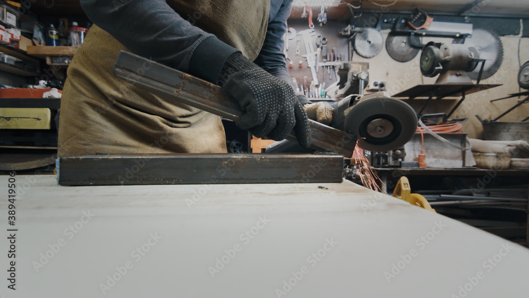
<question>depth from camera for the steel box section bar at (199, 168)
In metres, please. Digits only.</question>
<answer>0.512</answer>
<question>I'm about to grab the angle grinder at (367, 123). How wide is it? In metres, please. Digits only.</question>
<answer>0.121</answer>
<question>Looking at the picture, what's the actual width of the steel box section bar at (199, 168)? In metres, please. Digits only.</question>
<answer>0.046</answer>
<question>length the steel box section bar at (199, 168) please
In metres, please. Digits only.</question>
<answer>0.473</answer>
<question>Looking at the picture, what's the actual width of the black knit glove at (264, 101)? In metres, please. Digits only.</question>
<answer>0.106</answer>
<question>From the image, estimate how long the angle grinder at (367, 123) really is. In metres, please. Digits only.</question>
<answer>0.332</answer>
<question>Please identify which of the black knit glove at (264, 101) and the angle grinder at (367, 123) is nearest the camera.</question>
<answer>black knit glove</answer>
